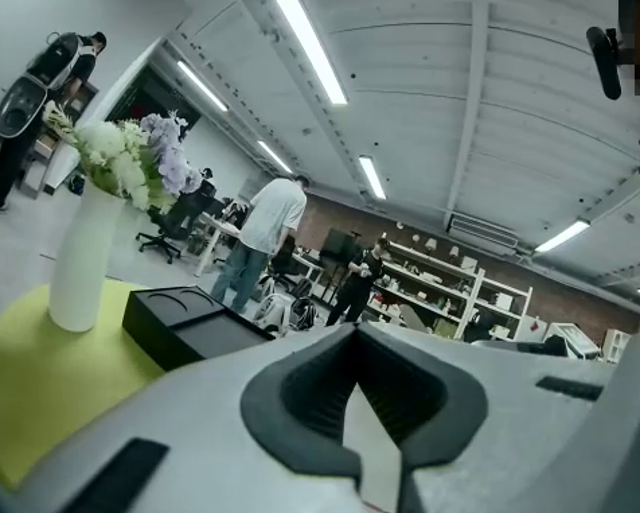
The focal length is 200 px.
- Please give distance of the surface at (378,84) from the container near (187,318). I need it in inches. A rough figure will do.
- About 104 in
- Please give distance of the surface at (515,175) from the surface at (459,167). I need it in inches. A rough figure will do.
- About 32 in
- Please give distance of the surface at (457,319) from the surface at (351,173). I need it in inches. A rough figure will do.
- About 143 in
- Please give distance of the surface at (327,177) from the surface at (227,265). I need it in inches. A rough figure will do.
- About 149 in
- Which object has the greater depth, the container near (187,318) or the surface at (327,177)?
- The surface at (327,177)
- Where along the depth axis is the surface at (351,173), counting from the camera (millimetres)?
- About 4021 mm
